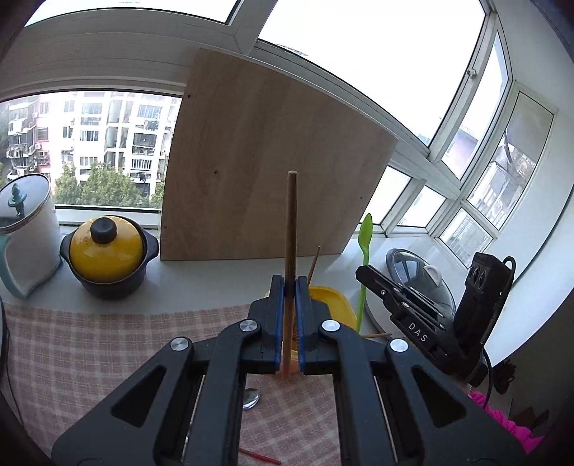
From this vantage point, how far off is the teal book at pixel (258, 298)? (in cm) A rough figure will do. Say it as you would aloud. not in this picture
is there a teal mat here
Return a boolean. false
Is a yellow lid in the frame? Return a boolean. true
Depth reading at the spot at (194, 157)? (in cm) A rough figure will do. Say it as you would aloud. thirty-four centimetres
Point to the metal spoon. (250, 398)
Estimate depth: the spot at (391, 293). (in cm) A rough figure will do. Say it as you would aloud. nineteen centimetres
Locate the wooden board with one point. (272, 161)
